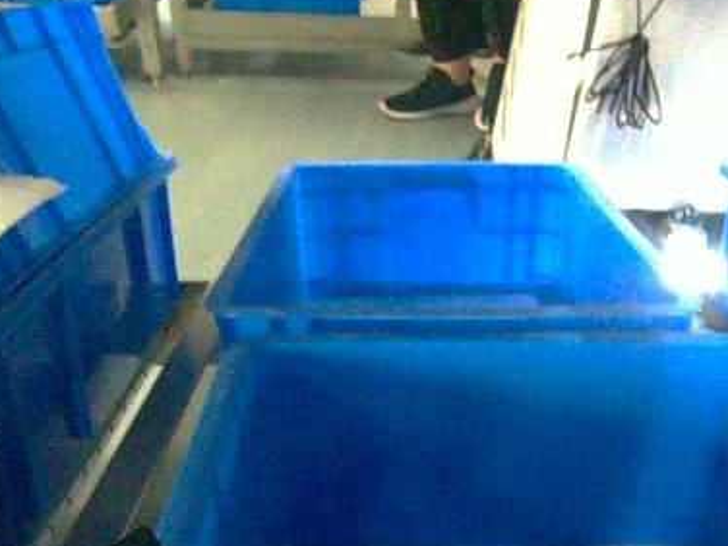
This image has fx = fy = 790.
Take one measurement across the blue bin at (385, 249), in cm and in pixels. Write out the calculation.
Actual size ≈ 31.8 cm
Endpoints: (233, 255), (645, 241)
Size in the image = √((645 - 233)² + (255 - 241)²) = 412 px
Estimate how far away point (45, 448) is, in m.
0.559
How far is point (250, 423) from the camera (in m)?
0.436
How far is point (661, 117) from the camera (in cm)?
116.0
